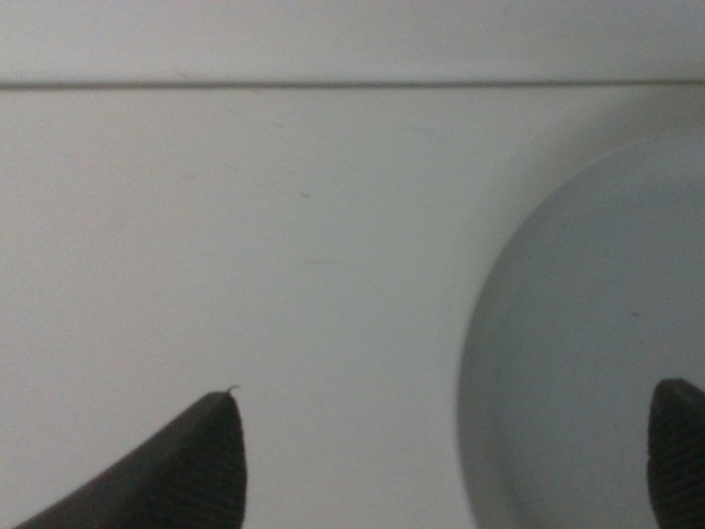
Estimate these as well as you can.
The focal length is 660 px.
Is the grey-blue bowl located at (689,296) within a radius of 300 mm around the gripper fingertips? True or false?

true

